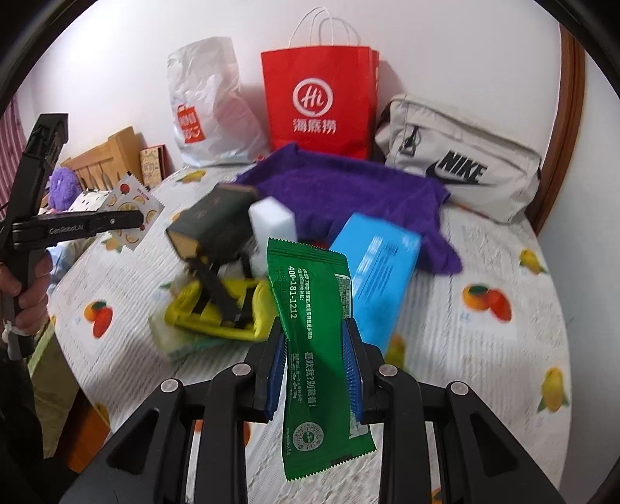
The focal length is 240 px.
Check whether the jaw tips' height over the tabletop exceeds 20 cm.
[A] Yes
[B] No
[B]
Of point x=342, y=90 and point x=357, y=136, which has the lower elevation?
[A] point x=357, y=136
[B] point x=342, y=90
[A]
